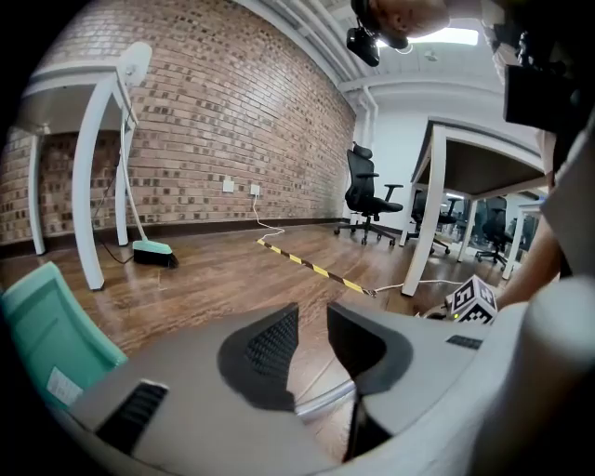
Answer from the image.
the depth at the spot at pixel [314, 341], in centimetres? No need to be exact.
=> About 29 cm
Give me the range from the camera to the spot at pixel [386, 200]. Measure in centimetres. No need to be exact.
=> About 152 cm
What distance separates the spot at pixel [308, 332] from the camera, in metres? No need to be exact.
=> About 0.31 m
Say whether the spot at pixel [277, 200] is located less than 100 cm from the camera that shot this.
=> No
